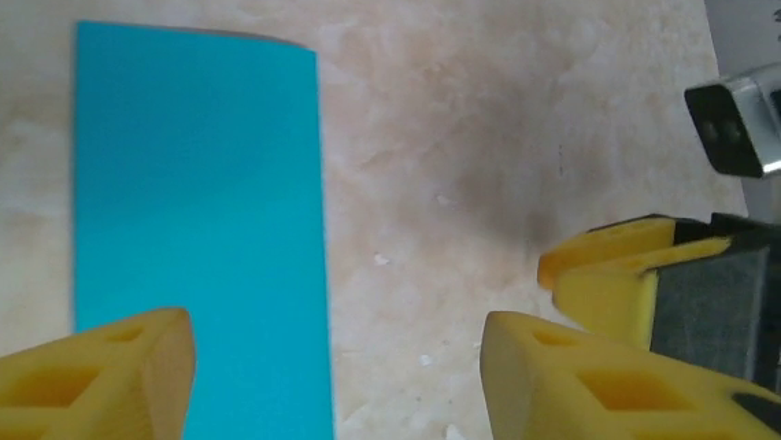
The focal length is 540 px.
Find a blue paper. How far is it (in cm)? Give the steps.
Pixel: (197, 141)
Opposite edges: (75, 249), (322, 239)
Span in the image = √((322 − 75)² + (249 − 239)²) = 247 px
True span ≈ 9.7 cm
Distance from the camera = focal length × true span ÷ span in the image = 540 × 9.7 ÷ 247 = 21.2 cm
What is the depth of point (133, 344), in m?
0.076
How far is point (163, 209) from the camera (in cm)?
19.5
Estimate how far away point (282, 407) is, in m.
0.210
